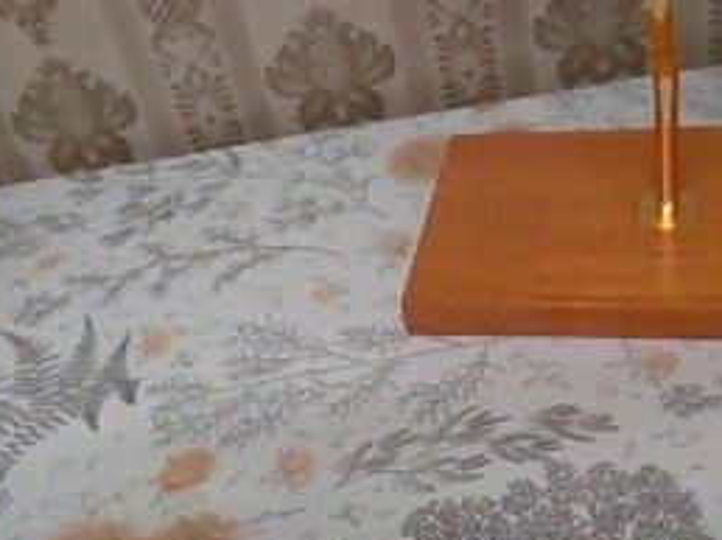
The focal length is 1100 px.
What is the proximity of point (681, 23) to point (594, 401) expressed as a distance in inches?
9.85

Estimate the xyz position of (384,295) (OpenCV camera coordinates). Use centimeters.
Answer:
(1.1, 1.2, 48.7)

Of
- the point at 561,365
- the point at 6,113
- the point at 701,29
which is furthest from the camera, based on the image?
the point at 6,113

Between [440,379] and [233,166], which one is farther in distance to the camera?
[233,166]

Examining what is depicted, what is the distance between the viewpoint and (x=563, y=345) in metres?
0.44

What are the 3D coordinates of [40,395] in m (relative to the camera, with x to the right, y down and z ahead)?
(-0.140, 0.056, 0.483)

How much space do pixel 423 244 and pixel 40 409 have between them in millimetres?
180

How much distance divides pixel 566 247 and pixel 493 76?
165mm

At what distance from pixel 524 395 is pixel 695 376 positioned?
0.07 metres

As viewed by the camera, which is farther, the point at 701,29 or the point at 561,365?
the point at 701,29

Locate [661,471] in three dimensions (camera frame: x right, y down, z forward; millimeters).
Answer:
(108, 72, 382)

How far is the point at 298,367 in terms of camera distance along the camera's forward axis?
463 mm

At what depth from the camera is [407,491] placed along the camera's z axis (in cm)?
40.0

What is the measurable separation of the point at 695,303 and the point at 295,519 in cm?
17.5

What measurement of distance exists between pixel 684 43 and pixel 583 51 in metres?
0.05

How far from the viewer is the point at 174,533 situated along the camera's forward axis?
40.8 cm

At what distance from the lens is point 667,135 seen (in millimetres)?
437

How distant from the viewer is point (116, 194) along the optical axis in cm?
59.3

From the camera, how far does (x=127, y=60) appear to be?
0.59m

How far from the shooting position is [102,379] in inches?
19.01

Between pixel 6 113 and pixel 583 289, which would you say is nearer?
pixel 583 289

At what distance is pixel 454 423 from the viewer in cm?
42.1

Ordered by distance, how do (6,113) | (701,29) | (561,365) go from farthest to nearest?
(6,113) → (701,29) → (561,365)
